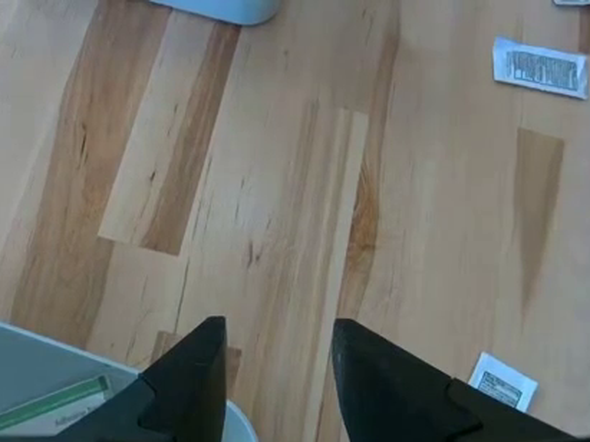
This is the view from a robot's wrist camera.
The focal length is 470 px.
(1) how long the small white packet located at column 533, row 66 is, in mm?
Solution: 66 millimetres.
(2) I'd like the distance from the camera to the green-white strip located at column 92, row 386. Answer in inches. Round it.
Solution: 9 inches.
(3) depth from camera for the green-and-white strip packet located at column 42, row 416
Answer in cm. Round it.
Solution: 22 centimetres.
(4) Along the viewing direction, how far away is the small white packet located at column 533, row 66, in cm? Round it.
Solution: 30 centimetres.
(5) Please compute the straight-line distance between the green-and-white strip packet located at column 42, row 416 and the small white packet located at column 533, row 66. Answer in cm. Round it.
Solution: 36 centimetres.
